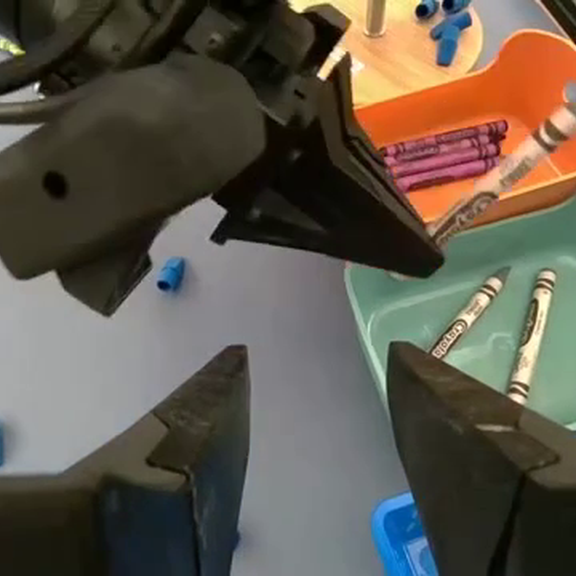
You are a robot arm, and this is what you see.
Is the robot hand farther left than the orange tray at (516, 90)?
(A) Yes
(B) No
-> (A)
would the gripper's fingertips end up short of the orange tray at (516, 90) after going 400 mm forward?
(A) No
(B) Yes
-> (A)
